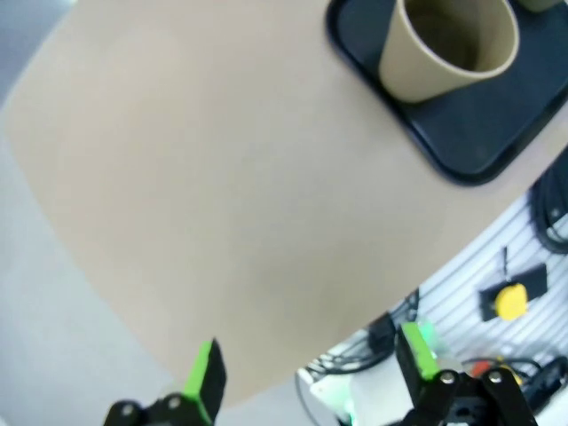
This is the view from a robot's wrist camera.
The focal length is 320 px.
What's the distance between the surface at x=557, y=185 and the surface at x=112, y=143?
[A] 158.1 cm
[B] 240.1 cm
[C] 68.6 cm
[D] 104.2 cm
C
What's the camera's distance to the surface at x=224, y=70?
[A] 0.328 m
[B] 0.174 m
A
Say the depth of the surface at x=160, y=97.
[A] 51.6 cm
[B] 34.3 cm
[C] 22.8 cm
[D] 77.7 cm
B
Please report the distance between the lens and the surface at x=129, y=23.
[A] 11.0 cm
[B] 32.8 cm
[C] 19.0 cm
B
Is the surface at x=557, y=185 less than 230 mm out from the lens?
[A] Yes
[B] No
B
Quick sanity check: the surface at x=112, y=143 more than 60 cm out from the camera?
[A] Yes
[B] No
B
